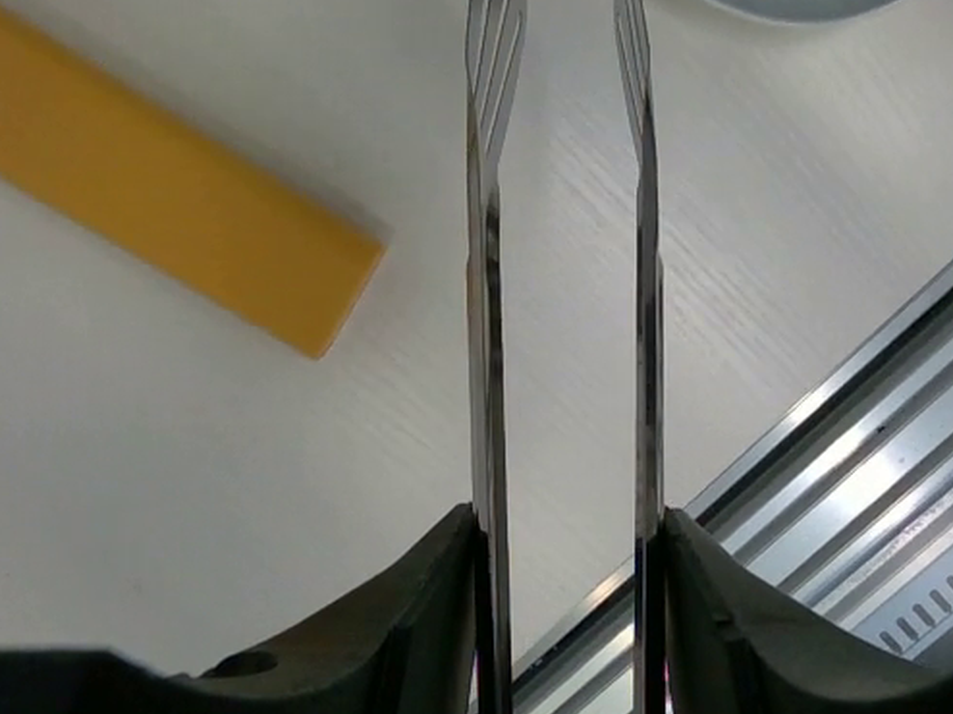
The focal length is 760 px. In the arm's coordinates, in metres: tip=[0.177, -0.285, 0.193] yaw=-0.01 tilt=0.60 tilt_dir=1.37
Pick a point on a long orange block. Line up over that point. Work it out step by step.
Long orange block: pixel (54, 128)
Where the gripper would land: (524, 353)
Error right in the image: about -0.161 m
Error up in the image: about 0.085 m
Image right, in the arm's axes = (cos(yaw), sin(yaw)) = (cos(-0.01), sin(-0.01)) = (1.000, -0.010)
Image up, in the arm's axes = (-sin(yaw), cos(yaw)) = (0.010, 1.000)
Move = error right * image right + error up * image up = -0.161 * (1.000, -0.010) + 0.085 * (0.010, 1.000) = (-0.160, 0.087) m
New position = tip + move = (0.177, -0.285) + (-0.160, 0.087) = (0.017, -0.198) m
Length of the move = sqrt((-0.160)^2 + 0.087^2) = 0.182 m
Already lined up (within 0.02 m)? 0.182 >= 0.02, so no
